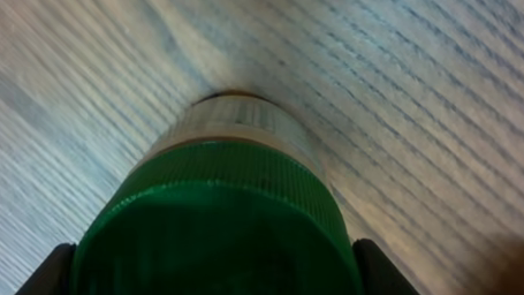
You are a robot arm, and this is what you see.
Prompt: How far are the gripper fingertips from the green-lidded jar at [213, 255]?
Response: Around 2.5 cm.

